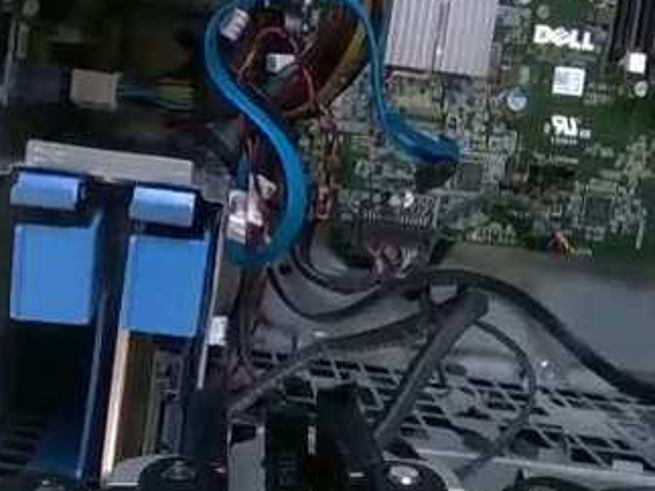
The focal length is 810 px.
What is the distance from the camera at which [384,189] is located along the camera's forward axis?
354mm

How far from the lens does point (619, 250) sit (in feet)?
1.24

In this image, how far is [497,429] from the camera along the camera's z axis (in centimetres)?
32.5

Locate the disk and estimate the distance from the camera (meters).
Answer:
[165, 289], 0.211 meters

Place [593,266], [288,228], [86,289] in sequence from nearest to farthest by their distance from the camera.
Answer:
[86,289]
[288,228]
[593,266]

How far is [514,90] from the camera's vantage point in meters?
0.35

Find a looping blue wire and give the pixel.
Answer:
[374,82]

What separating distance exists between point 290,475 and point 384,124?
218 millimetres

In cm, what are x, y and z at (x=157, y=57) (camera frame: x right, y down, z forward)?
(-7.1, -7.8, 32.5)

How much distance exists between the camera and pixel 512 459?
30.0 cm

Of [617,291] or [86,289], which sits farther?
[617,291]

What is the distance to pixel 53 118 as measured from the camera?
23.2 centimetres

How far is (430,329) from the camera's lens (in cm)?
37.3

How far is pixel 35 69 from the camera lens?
0.696 ft

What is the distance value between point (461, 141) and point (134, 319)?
0.19 m

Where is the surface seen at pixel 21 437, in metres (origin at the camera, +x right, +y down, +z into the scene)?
(-0.111, 0.070, 0.285)

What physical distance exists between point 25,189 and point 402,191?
0.19 meters

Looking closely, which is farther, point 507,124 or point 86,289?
point 507,124

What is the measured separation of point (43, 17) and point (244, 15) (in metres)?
0.09
